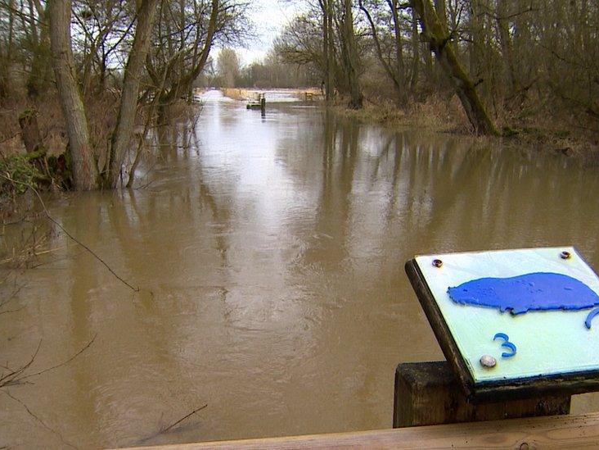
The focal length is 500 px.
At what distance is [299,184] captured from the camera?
9.66 m

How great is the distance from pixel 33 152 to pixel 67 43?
1.94 m

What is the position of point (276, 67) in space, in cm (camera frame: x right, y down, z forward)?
(-342, -2415, 7695)

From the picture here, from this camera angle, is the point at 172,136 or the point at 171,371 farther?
the point at 172,136

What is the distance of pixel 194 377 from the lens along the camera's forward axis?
140 inches

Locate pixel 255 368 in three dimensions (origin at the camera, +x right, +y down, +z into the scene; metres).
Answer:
(-0.32, 1.04, 3.66)

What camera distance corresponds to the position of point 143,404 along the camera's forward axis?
10.8 ft

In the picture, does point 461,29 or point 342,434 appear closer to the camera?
point 342,434

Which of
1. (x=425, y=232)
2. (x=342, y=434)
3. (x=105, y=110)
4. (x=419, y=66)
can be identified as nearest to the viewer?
(x=342, y=434)

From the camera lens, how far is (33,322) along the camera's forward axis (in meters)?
4.34

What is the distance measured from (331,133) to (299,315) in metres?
15.8

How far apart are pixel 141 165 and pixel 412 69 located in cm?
1886

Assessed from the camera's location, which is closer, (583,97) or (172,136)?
(583,97)

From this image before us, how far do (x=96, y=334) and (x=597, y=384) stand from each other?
3.83 meters

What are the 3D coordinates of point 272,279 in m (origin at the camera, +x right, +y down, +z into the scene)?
(-0.27, 0.56, 5.18)

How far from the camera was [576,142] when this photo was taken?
1294 cm

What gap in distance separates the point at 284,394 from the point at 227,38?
19.8 meters

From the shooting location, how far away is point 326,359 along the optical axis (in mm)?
3788

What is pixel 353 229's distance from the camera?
6800 millimetres

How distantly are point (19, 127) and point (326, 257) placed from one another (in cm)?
680

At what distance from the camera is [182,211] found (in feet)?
25.4

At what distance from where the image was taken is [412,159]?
12.8 metres

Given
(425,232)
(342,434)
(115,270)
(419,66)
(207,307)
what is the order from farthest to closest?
(419,66)
(425,232)
(115,270)
(207,307)
(342,434)
